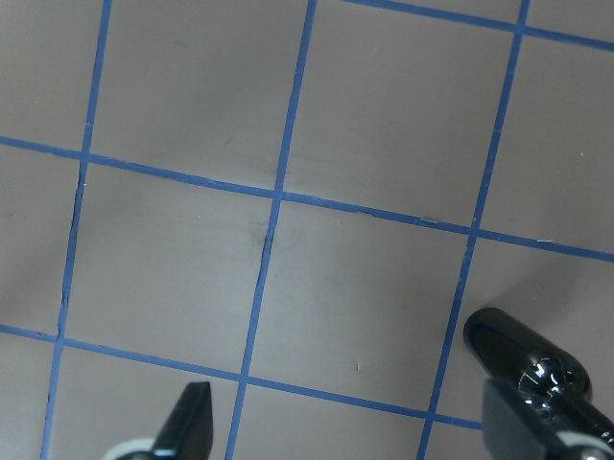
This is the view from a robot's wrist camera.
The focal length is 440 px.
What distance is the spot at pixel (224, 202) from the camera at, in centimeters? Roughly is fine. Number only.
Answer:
54
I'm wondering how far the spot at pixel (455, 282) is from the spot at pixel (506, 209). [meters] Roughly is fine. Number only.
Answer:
0.11
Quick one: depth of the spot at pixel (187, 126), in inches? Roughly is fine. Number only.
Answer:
21
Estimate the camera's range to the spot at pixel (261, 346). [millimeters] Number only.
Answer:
558
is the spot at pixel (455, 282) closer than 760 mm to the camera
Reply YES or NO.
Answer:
YES
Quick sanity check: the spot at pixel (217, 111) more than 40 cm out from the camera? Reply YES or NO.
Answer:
YES
